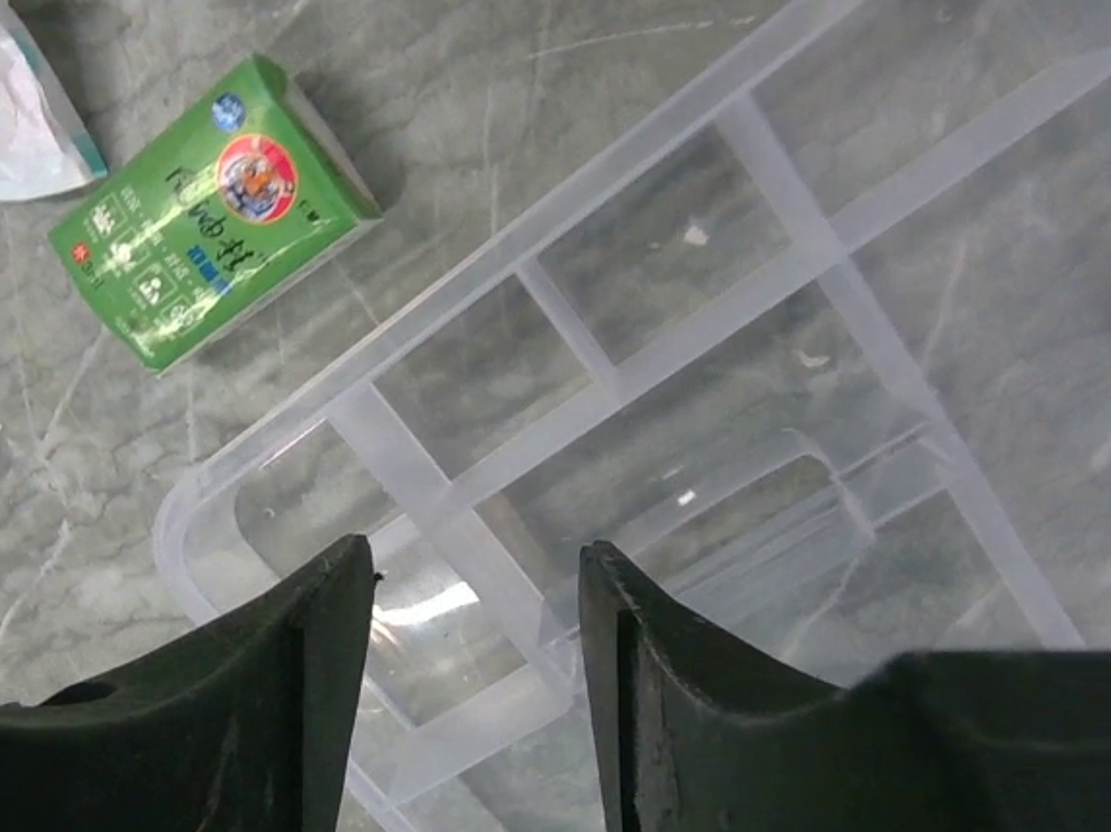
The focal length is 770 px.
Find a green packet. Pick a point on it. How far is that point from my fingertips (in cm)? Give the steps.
Where the fingertips would meet: at (489, 546), depth: about 14.9 cm
Green packet: at (216, 210), depth: about 14.0 cm
Forward = object depth - fingertip depth = 14.0 - 14.9 = -0.9 cm
Right of the fingertips: about -5.0 cm
Down from the fingertips: about -6.3 cm
Distance = sqrt(forward^2 + right^2 + down^2) = sqrt((-0.9)^2 + (-5.0)^2 + (-6.3)^2) = 8.1 cm
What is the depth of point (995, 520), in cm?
16.5
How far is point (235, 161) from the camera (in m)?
0.136
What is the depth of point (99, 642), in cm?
20.1
